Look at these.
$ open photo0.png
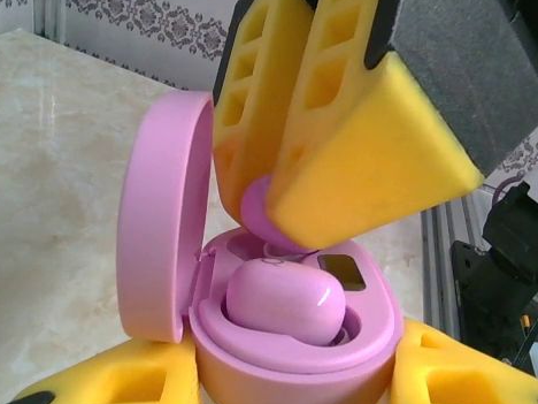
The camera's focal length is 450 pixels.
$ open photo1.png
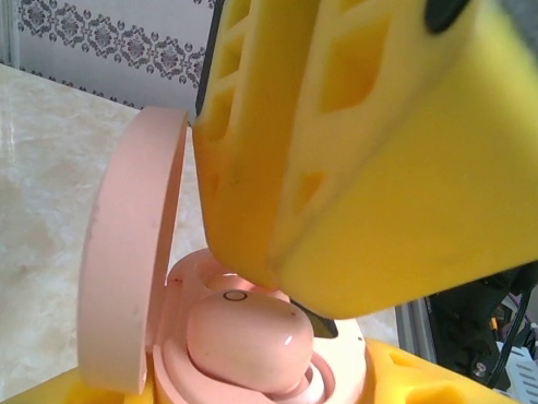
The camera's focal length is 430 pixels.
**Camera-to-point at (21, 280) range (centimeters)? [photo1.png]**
About 36.6 centimeters

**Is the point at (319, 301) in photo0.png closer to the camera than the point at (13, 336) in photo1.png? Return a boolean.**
True

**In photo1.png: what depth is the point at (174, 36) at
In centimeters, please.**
About 70.5 centimeters

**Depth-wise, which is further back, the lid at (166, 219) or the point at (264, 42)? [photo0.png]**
The point at (264, 42)

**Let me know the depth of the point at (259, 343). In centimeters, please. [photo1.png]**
About 6.9 centimeters

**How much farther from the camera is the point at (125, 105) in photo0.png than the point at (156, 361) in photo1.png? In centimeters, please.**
58.1 centimeters

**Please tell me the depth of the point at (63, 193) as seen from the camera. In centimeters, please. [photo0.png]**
About 47.5 centimeters

